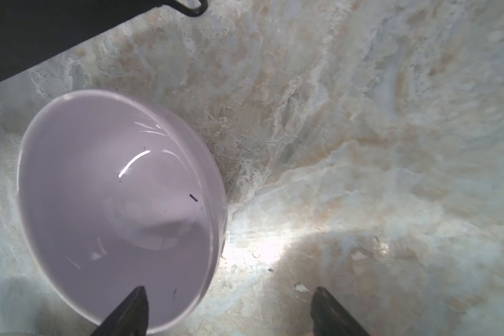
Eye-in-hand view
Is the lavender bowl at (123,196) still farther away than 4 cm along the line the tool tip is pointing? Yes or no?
Yes
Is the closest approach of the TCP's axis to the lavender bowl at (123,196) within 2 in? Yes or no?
No
